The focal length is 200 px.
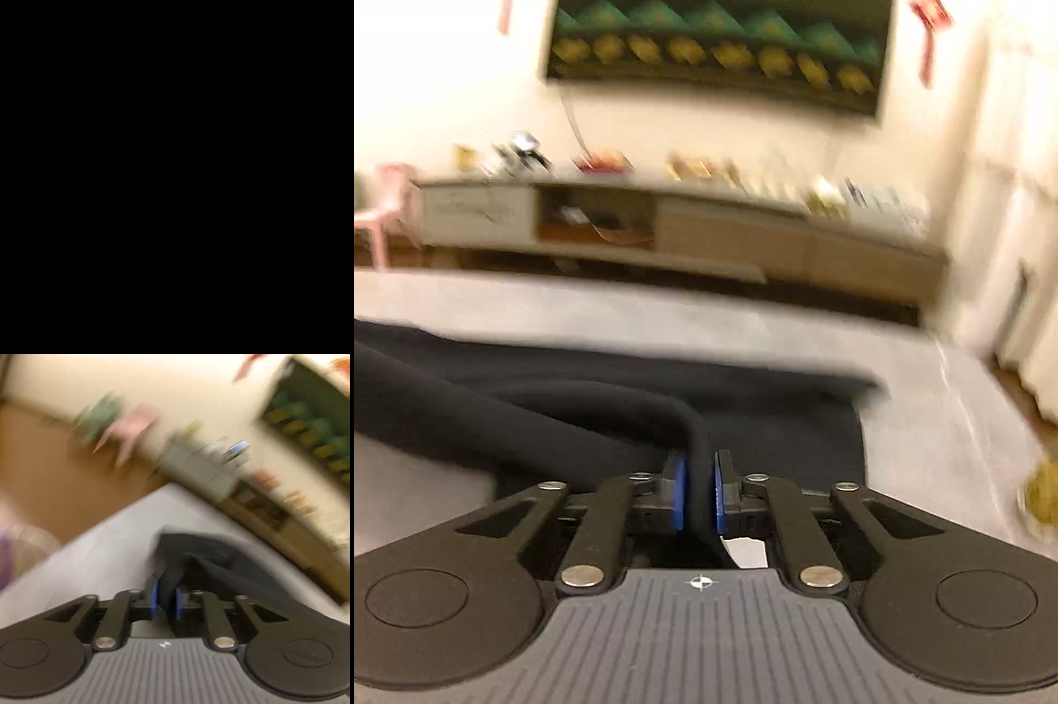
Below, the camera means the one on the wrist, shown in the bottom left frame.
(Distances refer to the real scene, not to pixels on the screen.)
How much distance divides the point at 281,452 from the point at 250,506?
548 mm

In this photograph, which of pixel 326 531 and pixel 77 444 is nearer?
pixel 326 531

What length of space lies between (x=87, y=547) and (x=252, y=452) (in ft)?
5.336

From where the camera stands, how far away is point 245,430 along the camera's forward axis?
4.846 ft

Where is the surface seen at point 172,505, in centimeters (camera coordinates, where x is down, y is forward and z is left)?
(-5.3, 45.1, 0.6)

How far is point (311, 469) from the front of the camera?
135.8 centimetres

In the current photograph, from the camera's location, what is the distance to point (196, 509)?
489 mm

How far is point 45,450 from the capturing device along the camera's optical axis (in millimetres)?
1369

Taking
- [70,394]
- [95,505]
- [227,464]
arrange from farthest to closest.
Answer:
[70,394], [227,464], [95,505]

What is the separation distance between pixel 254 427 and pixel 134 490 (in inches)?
43.37

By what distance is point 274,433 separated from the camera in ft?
4.310

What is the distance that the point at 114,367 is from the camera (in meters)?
1.612

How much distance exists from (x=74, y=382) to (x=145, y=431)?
1.322 meters

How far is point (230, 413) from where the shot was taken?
1465 millimetres

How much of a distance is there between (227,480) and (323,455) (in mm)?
859

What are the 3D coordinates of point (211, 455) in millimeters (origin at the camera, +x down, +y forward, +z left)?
(-518, 1359, -265)

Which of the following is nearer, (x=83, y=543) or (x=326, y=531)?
(x=83, y=543)

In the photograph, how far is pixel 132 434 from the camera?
5.364 feet

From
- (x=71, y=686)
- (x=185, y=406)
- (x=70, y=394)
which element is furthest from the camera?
(x=70, y=394)

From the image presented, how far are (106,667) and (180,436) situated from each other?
153.4 cm

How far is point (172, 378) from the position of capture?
4.920ft

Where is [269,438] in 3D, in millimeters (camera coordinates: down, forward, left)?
(-748, 1418, -779)

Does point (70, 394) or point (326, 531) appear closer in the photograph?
point (326, 531)
